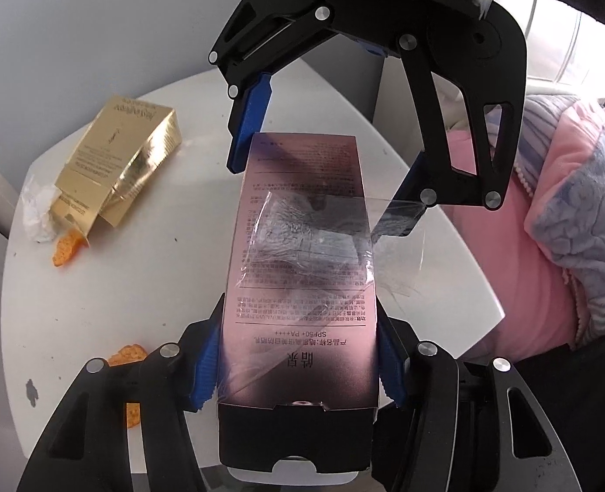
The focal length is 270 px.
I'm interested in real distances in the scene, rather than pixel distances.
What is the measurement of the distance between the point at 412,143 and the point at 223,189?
0.273m

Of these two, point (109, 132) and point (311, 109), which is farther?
point (311, 109)

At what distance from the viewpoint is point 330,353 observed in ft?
0.293

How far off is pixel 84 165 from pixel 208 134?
104mm

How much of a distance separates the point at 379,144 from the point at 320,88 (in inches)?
3.75

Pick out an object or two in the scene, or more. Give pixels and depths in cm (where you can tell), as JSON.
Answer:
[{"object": "small orange peel", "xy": [65, 246]}, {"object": "white bench", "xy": [95, 296], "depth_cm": 13.1}, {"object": "pink carton", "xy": [300, 270], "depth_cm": 10.3}, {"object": "crumpled white tissue", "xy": [34, 213]}, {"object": "gold carton", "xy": [119, 165], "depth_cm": 13.9}]

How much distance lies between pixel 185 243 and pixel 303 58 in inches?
11.63

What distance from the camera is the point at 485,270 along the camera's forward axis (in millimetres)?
217

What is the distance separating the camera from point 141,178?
0.514ft

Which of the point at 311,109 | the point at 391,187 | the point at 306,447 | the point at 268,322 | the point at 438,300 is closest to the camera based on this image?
the point at 306,447

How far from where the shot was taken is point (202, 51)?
0.765 ft

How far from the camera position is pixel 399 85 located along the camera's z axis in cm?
30.1

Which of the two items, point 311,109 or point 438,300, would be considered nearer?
point 438,300

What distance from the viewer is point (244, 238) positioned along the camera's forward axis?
109 mm

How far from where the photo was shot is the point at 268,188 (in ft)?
0.391

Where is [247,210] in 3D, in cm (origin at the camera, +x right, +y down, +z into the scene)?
(-2.4, -1.5, 11.4)

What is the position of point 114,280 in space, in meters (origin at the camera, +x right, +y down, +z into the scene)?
(-0.117, 0.023, 0.137)

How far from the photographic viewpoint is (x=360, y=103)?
0.399m
